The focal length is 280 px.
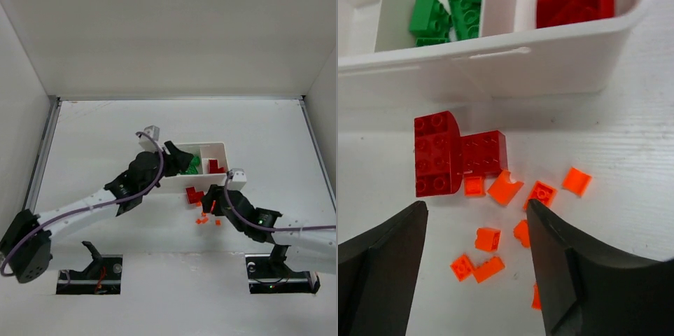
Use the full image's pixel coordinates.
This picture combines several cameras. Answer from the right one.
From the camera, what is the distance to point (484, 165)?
21.3 centimetres

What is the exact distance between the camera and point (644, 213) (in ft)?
0.628

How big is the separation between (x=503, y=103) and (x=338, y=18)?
0.219 meters

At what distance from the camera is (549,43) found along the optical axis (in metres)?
0.133

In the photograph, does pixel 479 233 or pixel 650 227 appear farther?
pixel 479 233

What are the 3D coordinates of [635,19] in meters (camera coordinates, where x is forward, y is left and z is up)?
(0.119, -0.054, 0.062)

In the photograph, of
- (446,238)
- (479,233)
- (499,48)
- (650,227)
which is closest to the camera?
(499,48)

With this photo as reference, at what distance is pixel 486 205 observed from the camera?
226mm

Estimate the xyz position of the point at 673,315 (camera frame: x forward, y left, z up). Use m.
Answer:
(0.040, -0.023, -0.020)

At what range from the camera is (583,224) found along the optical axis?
0.663 ft

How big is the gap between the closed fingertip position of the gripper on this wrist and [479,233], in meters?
0.071

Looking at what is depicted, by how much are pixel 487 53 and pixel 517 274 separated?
158 millimetres

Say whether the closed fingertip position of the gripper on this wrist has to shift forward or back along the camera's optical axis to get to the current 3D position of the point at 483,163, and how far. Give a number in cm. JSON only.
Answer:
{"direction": "forward", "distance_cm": 6.3}

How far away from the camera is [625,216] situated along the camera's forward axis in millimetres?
195

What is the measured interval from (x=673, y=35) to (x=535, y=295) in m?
0.210

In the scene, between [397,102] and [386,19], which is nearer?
[386,19]

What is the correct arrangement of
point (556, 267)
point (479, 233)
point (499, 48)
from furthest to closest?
point (479, 233) → point (499, 48) → point (556, 267)

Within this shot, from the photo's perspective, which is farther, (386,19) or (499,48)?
(386,19)

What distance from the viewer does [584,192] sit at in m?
0.205

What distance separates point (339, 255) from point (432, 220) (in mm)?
169

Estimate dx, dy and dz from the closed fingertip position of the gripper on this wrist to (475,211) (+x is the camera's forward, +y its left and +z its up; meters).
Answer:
(0.081, 0.010, -0.015)

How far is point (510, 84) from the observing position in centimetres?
19.8

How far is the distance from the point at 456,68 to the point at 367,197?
0.563ft

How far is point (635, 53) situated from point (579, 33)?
105 millimetres

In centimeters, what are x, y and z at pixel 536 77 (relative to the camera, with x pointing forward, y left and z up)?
(18.1, -2.0, 5.9)

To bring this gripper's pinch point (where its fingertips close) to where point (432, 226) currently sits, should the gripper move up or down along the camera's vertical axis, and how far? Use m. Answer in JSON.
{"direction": "down", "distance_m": 0.031}

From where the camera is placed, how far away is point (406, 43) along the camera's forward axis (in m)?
0.228
